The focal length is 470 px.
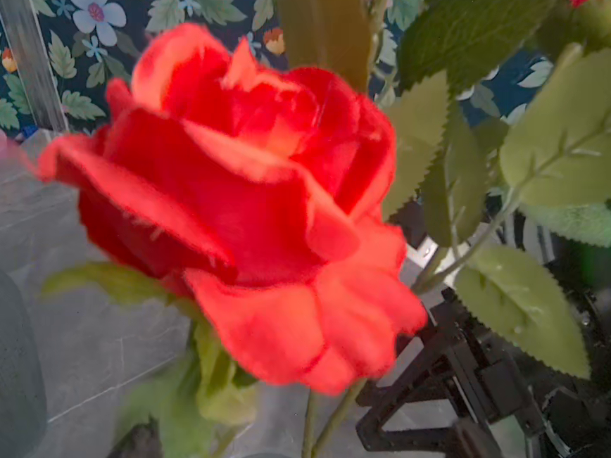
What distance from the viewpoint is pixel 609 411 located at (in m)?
0.345

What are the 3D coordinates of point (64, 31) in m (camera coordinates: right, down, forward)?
(-0.359, -0.277, 0.677)

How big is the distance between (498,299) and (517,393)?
0.116 metres

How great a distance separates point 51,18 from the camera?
0.669m

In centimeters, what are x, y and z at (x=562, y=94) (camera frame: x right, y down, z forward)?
(8.6, -4.3, 15.4)

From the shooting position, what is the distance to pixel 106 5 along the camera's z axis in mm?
634

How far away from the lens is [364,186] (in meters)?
0.085

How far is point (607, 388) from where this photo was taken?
32.4 cm

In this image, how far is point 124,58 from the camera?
2.235ft

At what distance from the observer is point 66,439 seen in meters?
0.425

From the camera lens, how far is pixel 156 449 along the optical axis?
0.092m

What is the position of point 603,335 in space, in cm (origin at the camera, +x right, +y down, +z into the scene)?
(18.0, 5.9, 29.2)

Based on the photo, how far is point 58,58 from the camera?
2.335 feet
